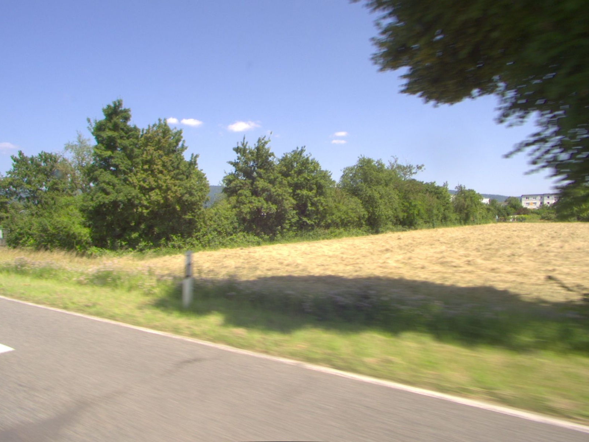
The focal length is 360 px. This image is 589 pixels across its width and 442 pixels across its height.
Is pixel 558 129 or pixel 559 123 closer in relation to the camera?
pixel 558 129

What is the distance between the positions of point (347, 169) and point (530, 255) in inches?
1329

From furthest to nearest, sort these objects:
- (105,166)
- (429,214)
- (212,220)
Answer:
(429,214)
(212,220)
(105,166)

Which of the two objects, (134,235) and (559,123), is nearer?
(559,123)

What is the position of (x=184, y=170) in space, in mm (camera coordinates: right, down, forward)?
(-8758, -3825, 28494)

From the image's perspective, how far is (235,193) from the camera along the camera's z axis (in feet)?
129

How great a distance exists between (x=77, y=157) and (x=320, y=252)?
2092cm

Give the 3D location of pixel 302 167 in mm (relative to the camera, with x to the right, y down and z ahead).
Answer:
(925, -6018, 42199)

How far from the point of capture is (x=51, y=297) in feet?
23.9

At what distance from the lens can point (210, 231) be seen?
33.2 meters

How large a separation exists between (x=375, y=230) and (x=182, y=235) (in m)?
33.7

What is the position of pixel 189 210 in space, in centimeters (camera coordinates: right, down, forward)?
(-901, -85, 3066)

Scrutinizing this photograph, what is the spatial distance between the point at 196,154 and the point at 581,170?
26.9 m

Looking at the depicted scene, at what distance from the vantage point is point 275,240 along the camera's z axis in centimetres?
3908

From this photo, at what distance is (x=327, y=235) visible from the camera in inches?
1835

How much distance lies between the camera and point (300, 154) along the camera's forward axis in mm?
42931

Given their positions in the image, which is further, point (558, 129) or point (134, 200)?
point (134, 200)

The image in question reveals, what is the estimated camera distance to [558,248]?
30438 mm

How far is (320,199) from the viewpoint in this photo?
137 feet

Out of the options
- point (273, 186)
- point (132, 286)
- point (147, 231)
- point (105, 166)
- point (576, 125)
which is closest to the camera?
point (576, 125)

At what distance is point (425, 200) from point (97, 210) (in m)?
58.5

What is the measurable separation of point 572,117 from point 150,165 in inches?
987

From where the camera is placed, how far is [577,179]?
689cm
